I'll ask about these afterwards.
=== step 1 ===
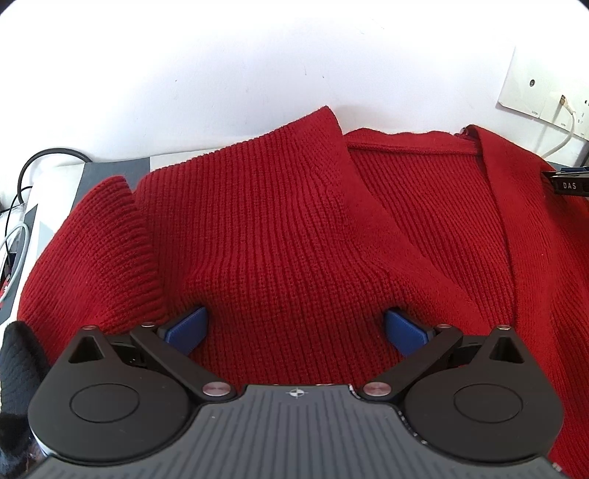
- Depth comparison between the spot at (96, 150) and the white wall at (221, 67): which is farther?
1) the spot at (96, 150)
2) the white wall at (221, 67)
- 1
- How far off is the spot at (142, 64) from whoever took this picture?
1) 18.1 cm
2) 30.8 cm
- 1
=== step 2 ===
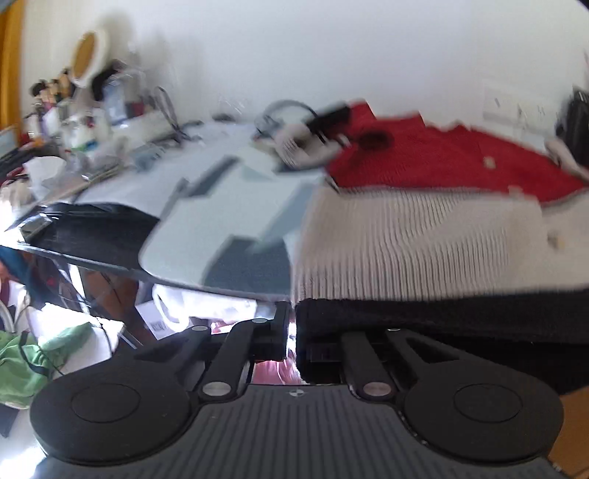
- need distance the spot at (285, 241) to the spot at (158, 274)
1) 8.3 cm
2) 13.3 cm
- 2
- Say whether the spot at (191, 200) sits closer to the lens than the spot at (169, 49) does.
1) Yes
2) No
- 1
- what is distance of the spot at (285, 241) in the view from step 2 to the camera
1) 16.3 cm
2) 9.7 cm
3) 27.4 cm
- 3
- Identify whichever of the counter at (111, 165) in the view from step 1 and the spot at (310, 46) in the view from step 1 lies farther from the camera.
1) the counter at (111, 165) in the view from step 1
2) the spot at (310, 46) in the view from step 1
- 1
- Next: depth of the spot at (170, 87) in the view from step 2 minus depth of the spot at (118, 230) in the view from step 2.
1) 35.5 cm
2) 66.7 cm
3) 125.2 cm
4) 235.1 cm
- 1
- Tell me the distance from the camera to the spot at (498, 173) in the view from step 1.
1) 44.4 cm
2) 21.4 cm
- 2
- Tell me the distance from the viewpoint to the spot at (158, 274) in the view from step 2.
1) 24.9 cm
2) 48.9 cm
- 1
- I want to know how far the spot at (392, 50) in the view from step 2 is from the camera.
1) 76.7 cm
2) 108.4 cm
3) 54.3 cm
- 3
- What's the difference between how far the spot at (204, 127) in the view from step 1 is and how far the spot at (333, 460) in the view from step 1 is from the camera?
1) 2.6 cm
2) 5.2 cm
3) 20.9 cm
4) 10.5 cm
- 3
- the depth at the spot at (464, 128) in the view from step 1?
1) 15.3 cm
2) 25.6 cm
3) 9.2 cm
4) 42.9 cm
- 2
